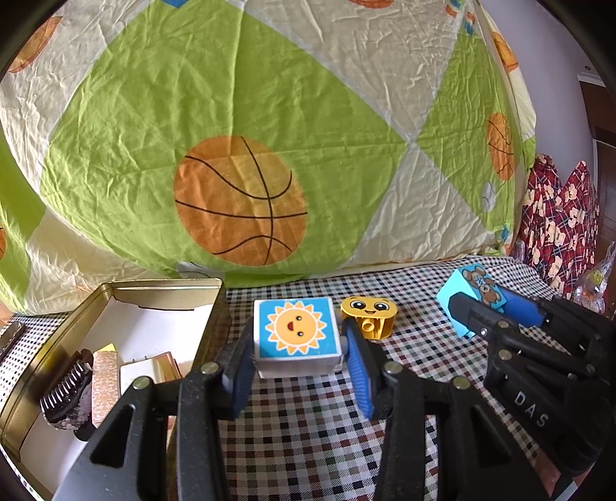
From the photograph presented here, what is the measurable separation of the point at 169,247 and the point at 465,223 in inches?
19.22

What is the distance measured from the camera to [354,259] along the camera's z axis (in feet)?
1.082

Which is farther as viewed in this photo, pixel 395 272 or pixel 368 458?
pixel 395 272

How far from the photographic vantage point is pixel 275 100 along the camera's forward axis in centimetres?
21.5

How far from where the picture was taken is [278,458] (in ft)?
0.398

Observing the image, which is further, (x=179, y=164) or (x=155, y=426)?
(x=179, y=164)

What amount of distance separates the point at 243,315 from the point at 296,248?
10.5 cm

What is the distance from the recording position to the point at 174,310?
270 mm

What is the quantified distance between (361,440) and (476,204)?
0.451m

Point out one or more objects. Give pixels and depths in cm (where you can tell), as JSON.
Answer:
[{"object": "gold tin box", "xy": [169, 287], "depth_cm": 26.0}, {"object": "dark hair clip", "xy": [67, 389]}, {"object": "sun sticker", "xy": [297, 335], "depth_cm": 9.9}, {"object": "checked cloth", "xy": [308, 424], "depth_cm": 14.9}, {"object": "yellow face block", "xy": [370, 314], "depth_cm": 22.9}]

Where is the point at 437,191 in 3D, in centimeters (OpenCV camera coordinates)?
(22.0, -11.5, 32.2)

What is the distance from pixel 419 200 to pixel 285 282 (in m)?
0.242

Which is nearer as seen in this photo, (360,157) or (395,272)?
(360,157)

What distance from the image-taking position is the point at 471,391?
0.056m

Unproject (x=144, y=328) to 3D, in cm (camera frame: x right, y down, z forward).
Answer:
(-18.9, 7.9, 23.2)

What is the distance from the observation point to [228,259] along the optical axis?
27.3 cm

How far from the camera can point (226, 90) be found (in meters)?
0.194

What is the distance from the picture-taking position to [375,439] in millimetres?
131
